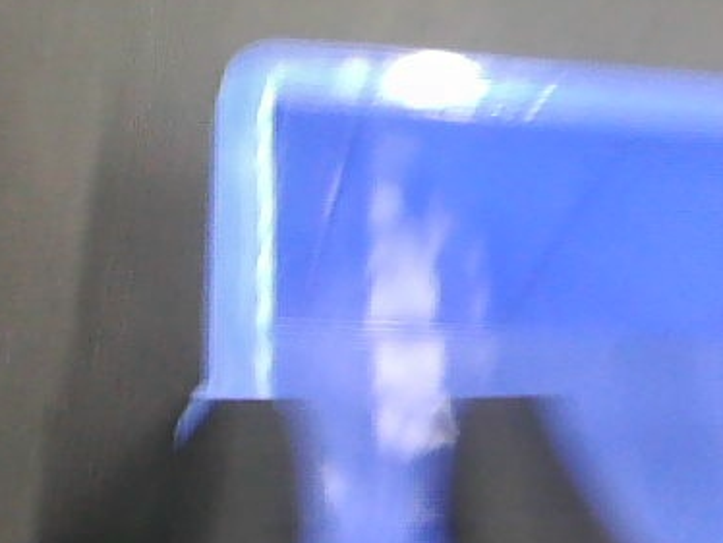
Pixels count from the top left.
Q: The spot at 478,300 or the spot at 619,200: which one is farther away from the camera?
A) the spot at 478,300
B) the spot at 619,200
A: A
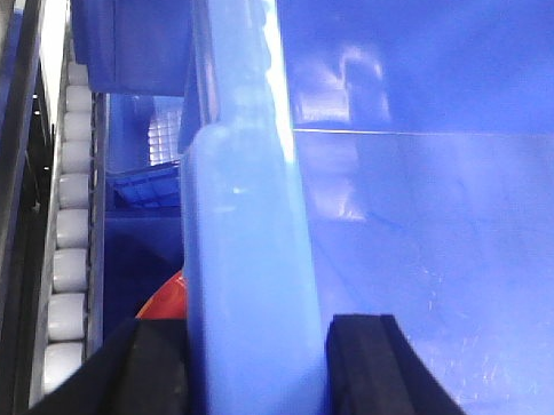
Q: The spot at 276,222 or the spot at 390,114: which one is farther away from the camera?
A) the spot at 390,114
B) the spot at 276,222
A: A
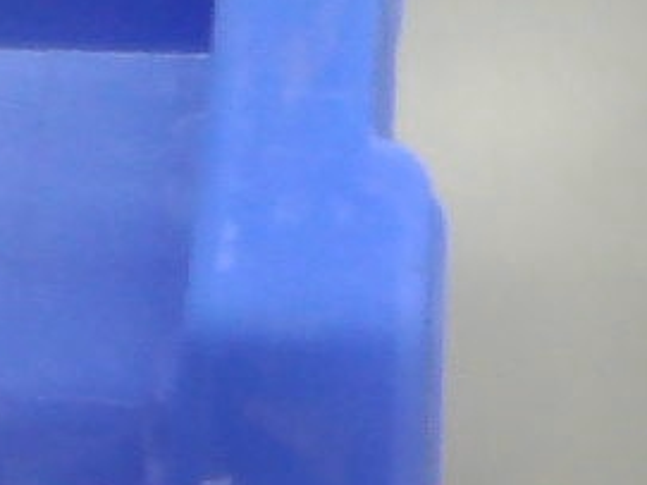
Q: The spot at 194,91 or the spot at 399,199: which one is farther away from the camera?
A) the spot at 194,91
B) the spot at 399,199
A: A
